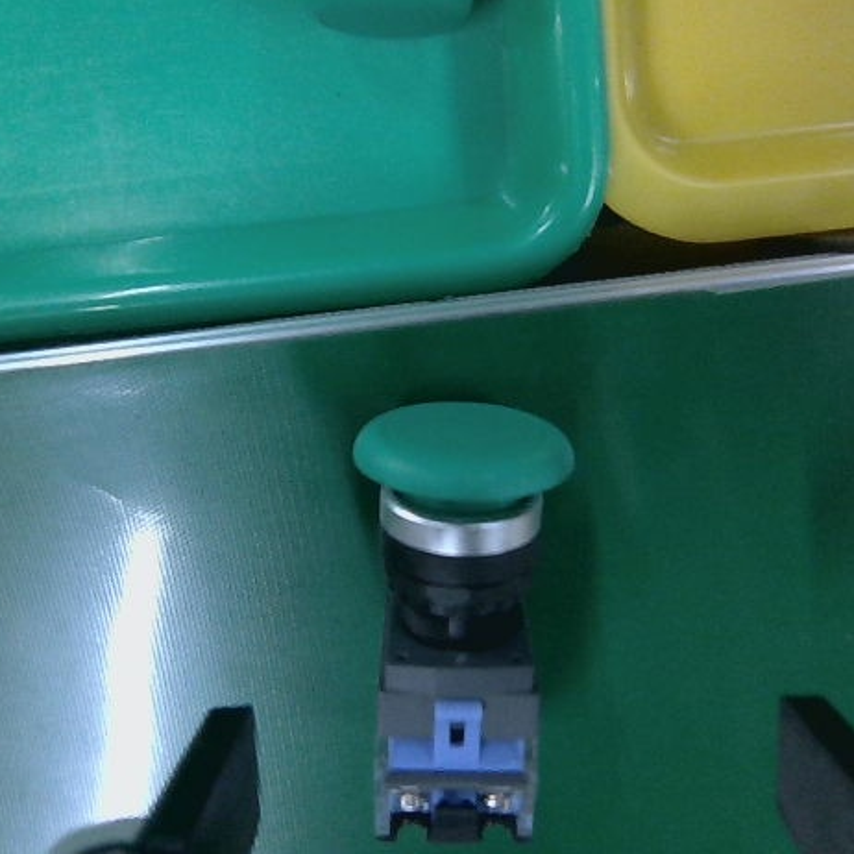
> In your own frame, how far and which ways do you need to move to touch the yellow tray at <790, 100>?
7.6 cm right / 13.0 cm up / 7.7 cm forward
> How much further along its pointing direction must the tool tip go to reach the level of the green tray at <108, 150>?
7.1 cm
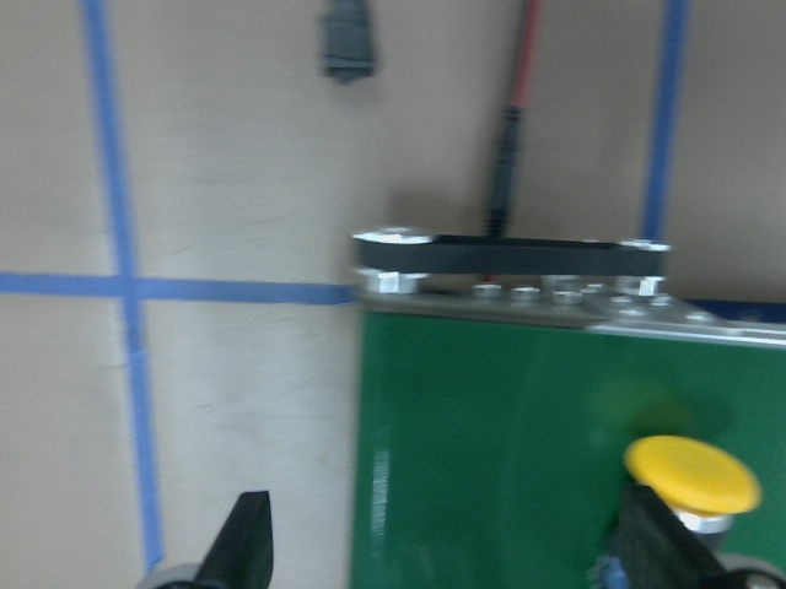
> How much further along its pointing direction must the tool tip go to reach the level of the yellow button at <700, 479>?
4.3 cm
